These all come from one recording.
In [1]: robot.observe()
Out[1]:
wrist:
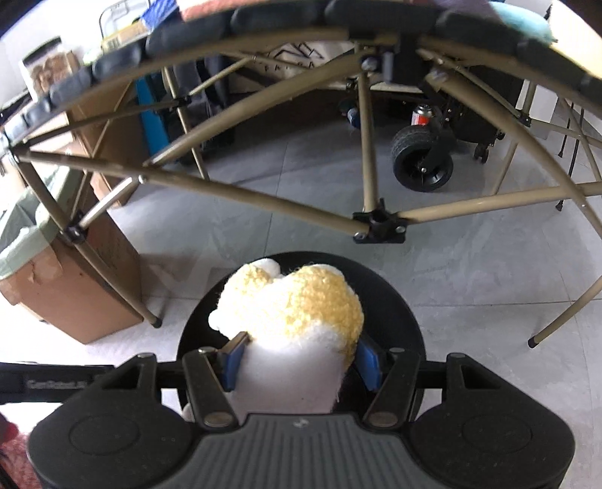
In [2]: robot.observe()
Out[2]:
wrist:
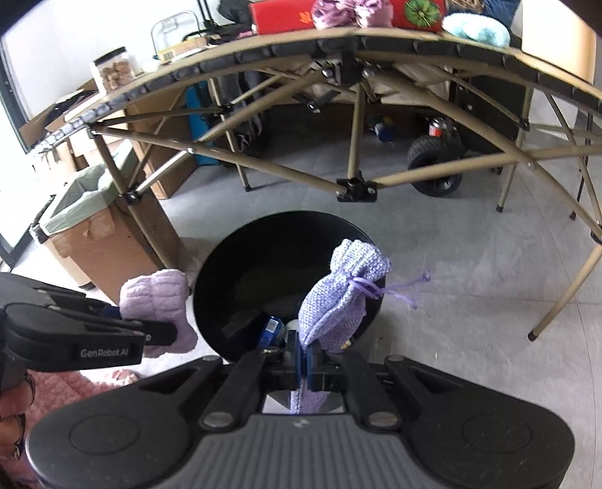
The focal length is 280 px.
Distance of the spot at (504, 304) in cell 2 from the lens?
~51.0 cm.
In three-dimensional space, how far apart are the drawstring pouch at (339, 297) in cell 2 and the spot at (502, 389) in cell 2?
~50.6 cm.
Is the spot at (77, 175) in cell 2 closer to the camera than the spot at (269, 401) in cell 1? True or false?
False.
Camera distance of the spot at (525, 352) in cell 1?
~43.6 cm.
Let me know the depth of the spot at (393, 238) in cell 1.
~24.2 cm.
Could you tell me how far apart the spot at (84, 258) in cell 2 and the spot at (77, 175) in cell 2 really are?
~26.0 cm.
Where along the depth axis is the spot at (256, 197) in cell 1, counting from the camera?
~21.9 cm.
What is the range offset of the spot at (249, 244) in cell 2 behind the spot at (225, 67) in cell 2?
~22.3 cm.
